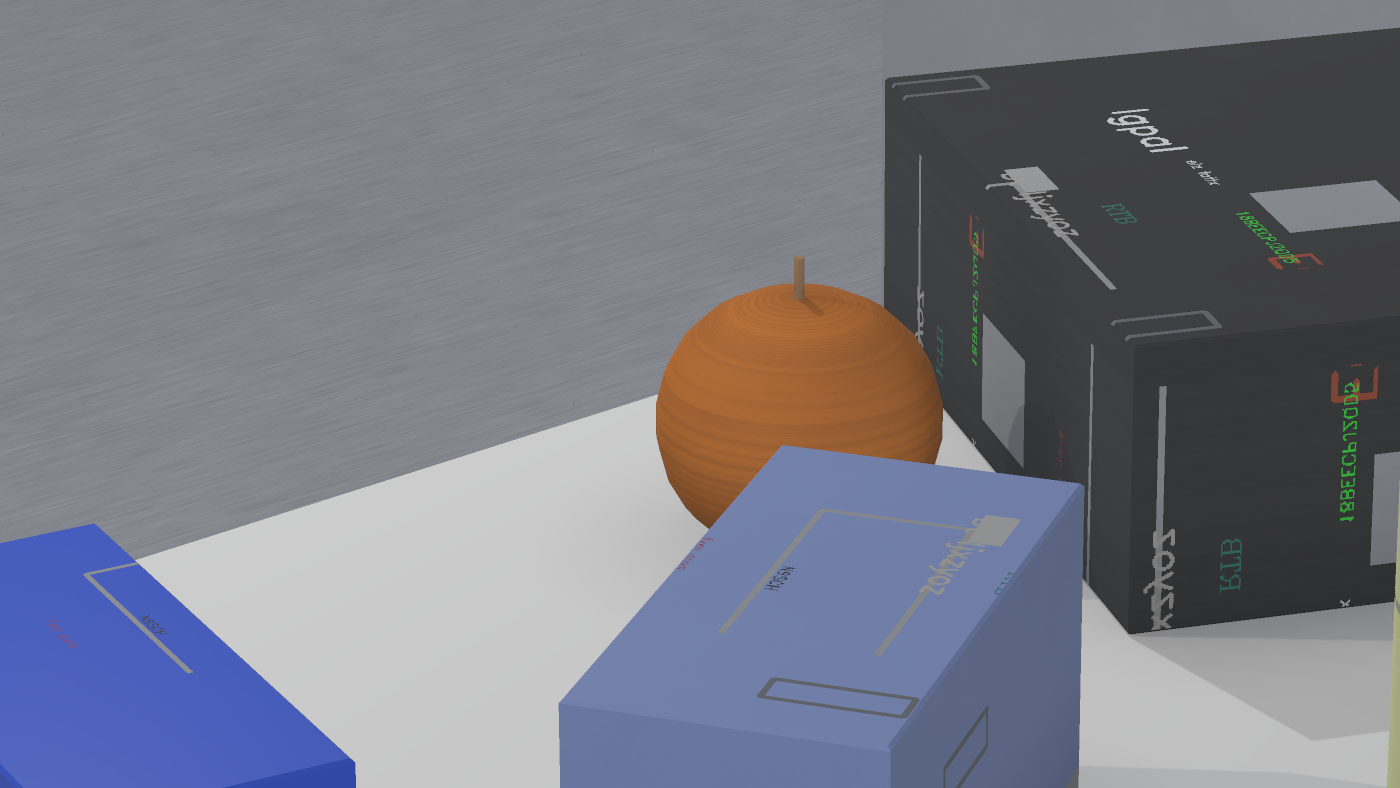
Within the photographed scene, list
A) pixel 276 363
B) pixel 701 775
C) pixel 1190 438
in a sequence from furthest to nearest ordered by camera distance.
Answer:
pixel 276 363 → pixel 1190 438 → pixel 701 775

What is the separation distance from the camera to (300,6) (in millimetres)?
4344

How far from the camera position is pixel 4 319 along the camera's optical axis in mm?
3751

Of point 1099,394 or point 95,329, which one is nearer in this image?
point 1099,394

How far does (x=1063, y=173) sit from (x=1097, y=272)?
0.068 m

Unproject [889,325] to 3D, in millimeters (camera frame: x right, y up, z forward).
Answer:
(45, 16, 1354)

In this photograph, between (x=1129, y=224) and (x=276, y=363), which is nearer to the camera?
(x=1129, y=224)

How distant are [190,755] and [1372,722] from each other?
12.14 inches

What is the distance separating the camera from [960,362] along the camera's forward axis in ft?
4.709

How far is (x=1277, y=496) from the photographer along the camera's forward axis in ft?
4.347

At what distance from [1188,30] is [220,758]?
1256 mm

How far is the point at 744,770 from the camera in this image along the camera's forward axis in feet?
3.658

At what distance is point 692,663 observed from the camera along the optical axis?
1.138 meters

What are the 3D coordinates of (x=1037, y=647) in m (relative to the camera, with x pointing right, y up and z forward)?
(0.071, -0.053, 1.200)

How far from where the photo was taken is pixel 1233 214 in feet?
4.523

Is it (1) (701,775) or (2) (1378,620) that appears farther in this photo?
(2) (1378,620)

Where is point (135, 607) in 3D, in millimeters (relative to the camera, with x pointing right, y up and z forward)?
(-115, -44, 1167)

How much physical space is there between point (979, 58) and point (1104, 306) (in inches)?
43.11

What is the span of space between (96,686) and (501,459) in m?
0.307

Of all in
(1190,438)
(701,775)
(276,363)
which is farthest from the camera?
(276,363)

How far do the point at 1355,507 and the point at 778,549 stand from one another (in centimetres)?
19.7

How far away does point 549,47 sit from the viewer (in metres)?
4.251

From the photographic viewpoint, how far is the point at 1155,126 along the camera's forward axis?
1437 millimetres
